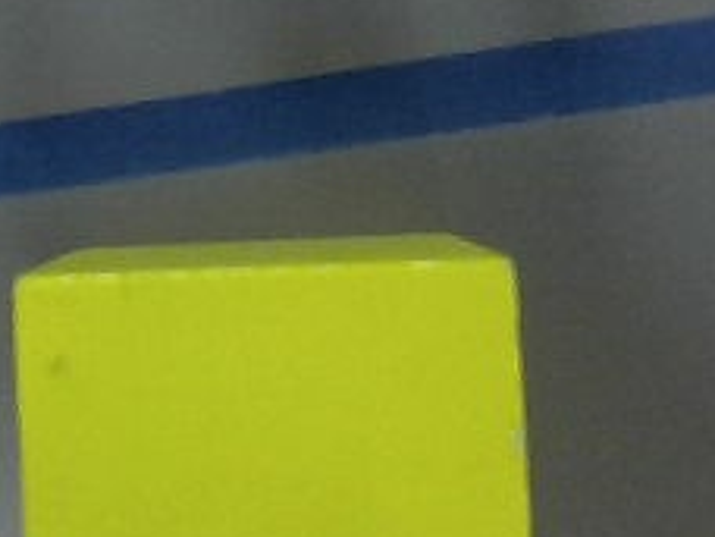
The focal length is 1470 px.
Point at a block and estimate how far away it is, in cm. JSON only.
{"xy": [274, 472], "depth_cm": 15.3}
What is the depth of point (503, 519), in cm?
15.0
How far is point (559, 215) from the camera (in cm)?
20.0
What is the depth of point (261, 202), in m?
0.20
